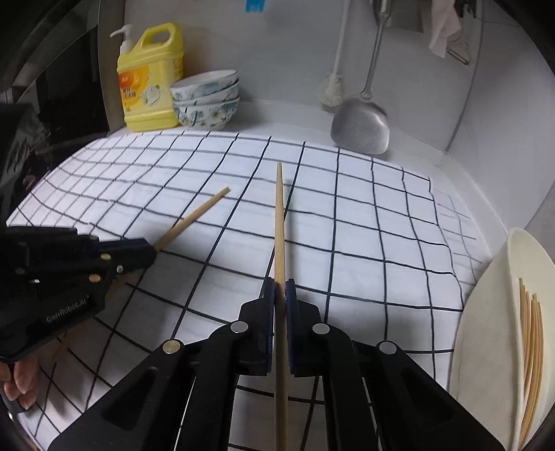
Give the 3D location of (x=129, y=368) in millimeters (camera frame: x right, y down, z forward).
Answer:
(-95, 89, 89)

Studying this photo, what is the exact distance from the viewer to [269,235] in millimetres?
177

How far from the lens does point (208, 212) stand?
0.191 meters

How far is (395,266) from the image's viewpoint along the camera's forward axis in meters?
0.163

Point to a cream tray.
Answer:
(486, 313)

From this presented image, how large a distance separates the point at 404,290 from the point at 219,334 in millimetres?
148

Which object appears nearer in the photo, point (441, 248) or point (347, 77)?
point (441, 248)

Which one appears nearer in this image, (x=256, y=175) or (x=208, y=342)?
(x=208, y=342)

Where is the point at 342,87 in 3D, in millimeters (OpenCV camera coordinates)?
(113, -245, 309)

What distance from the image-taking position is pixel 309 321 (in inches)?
3.28

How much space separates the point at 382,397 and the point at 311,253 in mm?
127

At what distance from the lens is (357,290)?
14.7cm

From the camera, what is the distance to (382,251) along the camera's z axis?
17.4cm

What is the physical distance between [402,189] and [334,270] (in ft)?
0.527

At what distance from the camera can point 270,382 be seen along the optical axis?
0.326 ft

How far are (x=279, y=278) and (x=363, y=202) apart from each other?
14.2 centimetres

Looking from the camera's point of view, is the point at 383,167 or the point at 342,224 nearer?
the point at 342,224

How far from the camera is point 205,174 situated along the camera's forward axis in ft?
0.768
